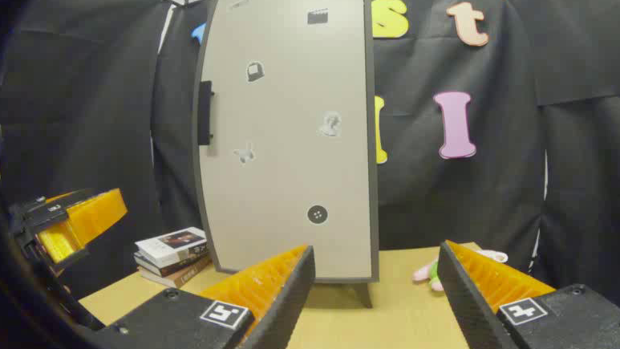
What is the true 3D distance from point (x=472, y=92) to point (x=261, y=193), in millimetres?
958 mm
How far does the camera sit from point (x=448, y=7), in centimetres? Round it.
84 cm
